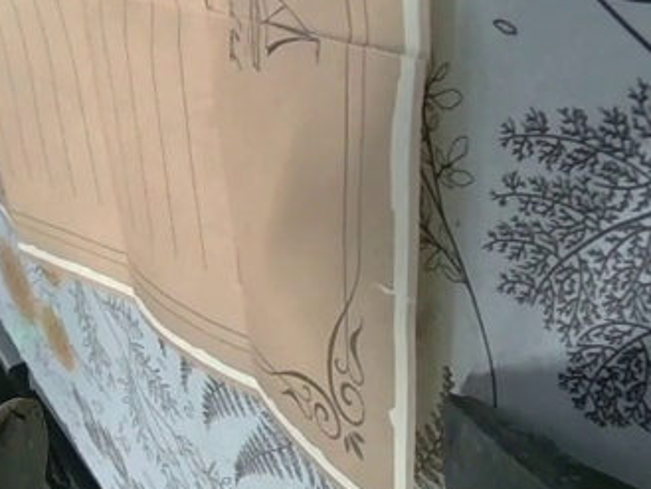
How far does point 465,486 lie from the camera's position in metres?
0.136

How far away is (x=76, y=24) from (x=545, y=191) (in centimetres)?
14.8

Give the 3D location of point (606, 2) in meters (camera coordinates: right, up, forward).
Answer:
(0.033, 0.028, 0.106)

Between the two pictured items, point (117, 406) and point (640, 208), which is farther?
point (117, 406)

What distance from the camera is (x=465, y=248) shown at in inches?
5.43

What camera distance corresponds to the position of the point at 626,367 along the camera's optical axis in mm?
121

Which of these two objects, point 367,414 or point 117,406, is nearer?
point 367,414

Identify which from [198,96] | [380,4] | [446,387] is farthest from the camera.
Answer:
[198,96]

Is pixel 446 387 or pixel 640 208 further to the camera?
pixel 446 387

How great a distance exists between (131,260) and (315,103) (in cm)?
11.0

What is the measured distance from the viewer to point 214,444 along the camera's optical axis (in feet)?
0.803

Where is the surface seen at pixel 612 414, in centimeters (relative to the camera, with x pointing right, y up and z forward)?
(4.1, -2.5, 12.5)

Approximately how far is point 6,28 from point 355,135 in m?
0.151

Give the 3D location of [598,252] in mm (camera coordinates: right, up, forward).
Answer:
(36, -1, 118)

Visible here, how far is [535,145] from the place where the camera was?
121 millimetres

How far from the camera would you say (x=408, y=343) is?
14.6 centimetres

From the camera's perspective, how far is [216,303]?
0.210 metres

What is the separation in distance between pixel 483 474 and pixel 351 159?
0.182 ft

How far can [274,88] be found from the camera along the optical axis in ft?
0.525

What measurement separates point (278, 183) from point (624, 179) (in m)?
0.075

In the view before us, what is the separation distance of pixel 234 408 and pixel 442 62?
12.8cm

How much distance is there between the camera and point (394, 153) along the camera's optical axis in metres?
0.135

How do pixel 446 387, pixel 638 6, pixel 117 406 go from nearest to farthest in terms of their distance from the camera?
pixel 638 6
pixel 446 387
pixel 117 406
